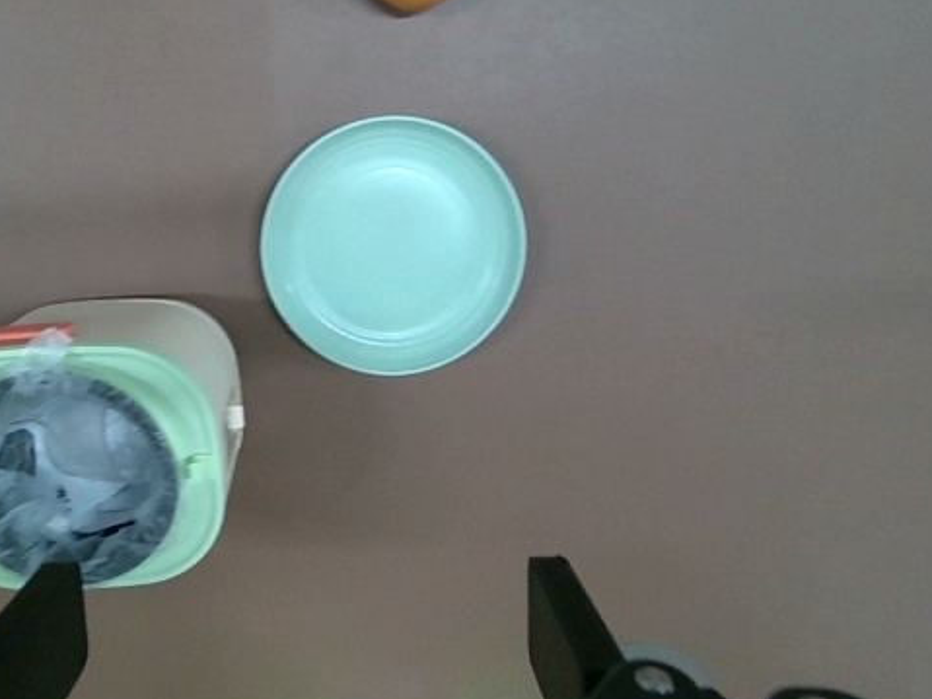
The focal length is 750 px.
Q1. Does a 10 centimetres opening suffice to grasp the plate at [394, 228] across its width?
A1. No

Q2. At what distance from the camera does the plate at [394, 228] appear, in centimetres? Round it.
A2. That's 58 centimetres.

